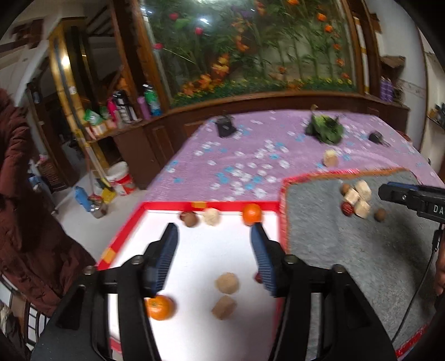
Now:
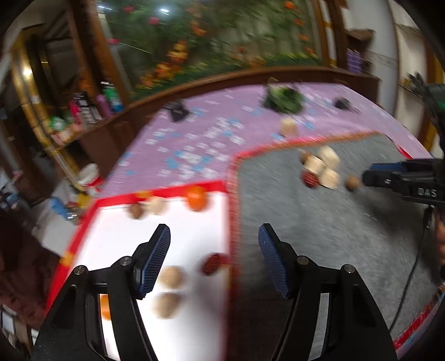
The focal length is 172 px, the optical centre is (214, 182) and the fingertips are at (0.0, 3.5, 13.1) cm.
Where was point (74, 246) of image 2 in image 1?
[116, 243]
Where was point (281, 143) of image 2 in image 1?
[323, 172]
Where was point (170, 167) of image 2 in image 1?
[220, 181]
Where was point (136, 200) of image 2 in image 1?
[192, 209]
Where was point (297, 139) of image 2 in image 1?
[336, 169]
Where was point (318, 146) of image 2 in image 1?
[354, 178]
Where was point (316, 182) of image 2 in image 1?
[351, 212]
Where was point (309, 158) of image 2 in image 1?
[347, 189]
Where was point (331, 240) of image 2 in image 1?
[359, 261]
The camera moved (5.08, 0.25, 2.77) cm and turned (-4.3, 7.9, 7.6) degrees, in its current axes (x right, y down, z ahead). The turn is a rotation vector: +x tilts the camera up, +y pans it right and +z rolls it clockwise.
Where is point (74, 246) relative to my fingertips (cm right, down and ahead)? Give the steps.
Same point in image 1: (116, 243)
Lens distortion: too large to triangulate
Depth by eye: about 20.2 cm
Right of the camera: about -23.6 cm
Down from the camera: about 10.8 cm
From the fingertips = (right, down, depth) - fingertips = (-23.6, 10.8, 20.2) - (0.0, 3.5, 13.1) = (-23.6, 7.3, 7.1) cm
Is that point where the fingertips would close? no
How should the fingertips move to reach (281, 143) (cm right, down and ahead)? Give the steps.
Same point in image 1: (323, 172)
Lens distortion: too large to triangulate
Depth by eye: about 28.7 cm
Right of the camera: about 12.2 cm
Down from the camera: about -7.0 cm
From the fingertips = (right, down, depth) - fingertips = (12.2, -7.0, 28.7) - (0.0, 3.5, 13.1) = (12.2, -10.5, 15.6) cm
Is that point where the fingertips would close? no
